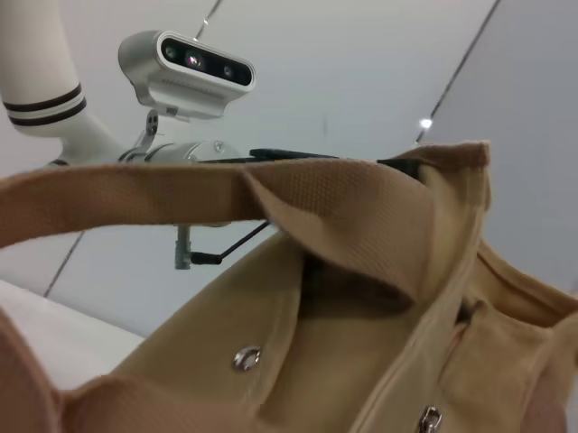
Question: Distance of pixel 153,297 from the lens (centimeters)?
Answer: Roughly 82.7 cm from the viewpoint.

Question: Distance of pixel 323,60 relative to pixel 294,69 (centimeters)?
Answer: I'd say 4.9 cm.

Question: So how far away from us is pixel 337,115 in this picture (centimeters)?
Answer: That's 87.4 cm.

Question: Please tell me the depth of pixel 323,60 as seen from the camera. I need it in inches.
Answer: It's roughly 33.3 in from the lens.

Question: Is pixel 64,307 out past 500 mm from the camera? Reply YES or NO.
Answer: YES

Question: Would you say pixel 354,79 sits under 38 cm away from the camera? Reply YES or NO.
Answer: NO

